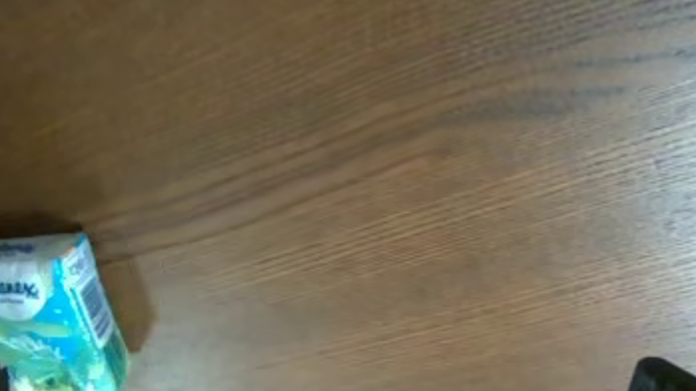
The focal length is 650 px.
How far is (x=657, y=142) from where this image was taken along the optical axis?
0.228 m

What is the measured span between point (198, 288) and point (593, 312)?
0.164 meters

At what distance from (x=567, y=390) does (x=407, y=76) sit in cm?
15.6

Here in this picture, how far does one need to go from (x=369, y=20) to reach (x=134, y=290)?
0.533 feet

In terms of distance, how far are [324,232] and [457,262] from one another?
0.054 metres

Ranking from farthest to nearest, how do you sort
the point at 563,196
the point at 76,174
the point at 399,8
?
1. the point at 76,174
2. the point at 563,196
3. the point at 399,8

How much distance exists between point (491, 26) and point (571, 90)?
3.6 centimetres

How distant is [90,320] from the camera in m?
0.272

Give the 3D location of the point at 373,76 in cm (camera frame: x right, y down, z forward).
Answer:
(0.9, -4.2, 22.9)

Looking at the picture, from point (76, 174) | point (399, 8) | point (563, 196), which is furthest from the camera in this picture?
point (76, 174)

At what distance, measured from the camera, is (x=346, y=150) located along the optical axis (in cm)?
24.4

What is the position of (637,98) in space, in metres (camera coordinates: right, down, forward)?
(0.097, -0.033, 0.221)

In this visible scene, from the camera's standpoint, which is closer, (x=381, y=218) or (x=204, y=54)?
(x=204, y=54)

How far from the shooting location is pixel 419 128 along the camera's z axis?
0.775 ft

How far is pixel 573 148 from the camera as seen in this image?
0.764 ft

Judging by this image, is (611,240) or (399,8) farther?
(611,240)

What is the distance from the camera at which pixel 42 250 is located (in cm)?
26.6

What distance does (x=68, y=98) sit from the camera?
24.8 centimetres

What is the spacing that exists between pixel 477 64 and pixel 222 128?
98mm

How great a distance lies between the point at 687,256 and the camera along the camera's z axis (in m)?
0.248

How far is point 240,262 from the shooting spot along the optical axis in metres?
0.276

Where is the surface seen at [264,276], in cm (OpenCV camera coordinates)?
(-3.6, 3.4, 27.8)

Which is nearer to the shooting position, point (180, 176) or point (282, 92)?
point (282, 92)
